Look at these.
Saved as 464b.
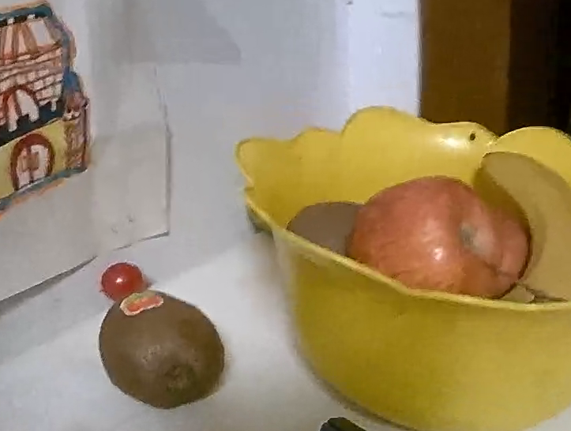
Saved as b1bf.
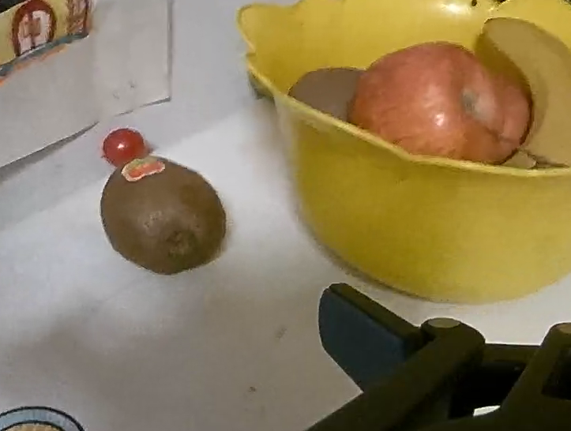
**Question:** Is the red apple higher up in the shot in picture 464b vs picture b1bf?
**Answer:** No

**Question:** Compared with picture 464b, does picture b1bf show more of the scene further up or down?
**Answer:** Down

